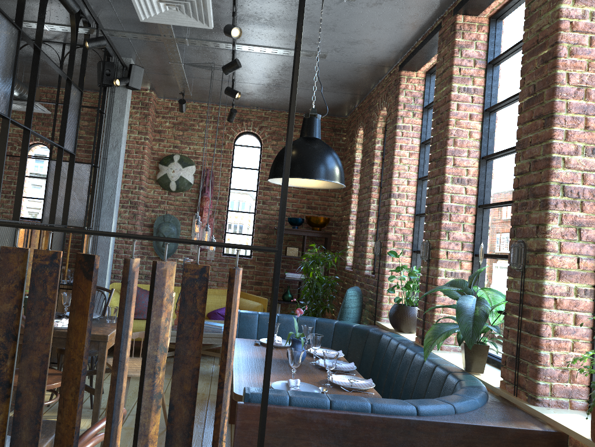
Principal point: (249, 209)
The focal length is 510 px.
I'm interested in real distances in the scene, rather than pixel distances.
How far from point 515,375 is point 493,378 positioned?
37 cm

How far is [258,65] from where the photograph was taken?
216 inches

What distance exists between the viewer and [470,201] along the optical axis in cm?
361

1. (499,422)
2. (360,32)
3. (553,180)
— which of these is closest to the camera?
(499,422)

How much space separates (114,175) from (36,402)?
4623 mm

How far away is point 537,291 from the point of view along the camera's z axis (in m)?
2.39

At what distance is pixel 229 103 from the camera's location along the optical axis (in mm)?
7108

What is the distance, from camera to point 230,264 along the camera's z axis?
7.05 m

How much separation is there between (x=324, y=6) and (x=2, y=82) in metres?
2.42

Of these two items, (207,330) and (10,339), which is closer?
(10,339)

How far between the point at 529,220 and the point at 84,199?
415 cm

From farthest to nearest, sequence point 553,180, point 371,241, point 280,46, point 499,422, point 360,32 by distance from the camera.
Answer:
point 371,241 → point 280,46 → point 360,32 → point 553,180 → point 499,422

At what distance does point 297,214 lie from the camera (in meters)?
7.12

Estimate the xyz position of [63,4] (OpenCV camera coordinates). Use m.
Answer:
(-1.30, -1.44, 3.58)

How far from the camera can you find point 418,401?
2.21 meters

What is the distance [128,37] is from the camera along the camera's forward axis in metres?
4.67

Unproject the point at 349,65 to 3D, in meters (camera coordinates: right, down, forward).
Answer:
(1.02, -1.48, 5.23)

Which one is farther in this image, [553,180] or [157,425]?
[553,180]

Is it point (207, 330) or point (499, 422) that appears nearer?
point (499, 422)

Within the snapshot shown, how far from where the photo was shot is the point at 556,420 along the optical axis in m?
2.14

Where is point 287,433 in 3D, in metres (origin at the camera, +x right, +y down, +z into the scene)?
(0.16, 0.89, 2.06)

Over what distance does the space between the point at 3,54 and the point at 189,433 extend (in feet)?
9.51

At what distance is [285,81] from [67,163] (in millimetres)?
2596
